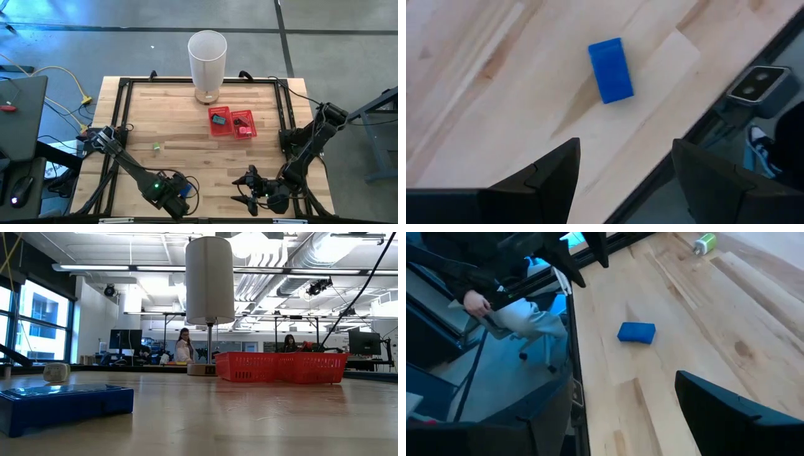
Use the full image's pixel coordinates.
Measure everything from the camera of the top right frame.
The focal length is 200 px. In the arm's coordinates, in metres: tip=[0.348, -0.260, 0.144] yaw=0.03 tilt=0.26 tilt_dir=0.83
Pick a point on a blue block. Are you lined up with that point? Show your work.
Blue block: pixel (611, 70)
Spot straight below the gripper: (595, 112)
Offset right in the picture ≈ 0.014 m
Offset up in the picture ≈ 0.046 m
Picture right, in the arm's axes = (cos(yaw), sin(yaw)) = (cos(0.03), sin(0.03)) = (1.000, 0.030)
Picture up, in the arm's axes = (-sin(yaw), cos(yaw)) = (-0.030, 1.000)
Move = offset right × picture right + offset up × picture up = 0.014 × (1.000, 0.030) + 0.046 × (-0.030, 1.000) = (0.013, 0.046) m
Target = tip + move = (0.348, -0.260) + (0.013, 0.046) = (0.361, -0.214) m
Distance to move = √(0.013² + 0.046²) = 0.048 m
Lined up (within 0.02 m)? 0.048 ≥ 0.02, so no
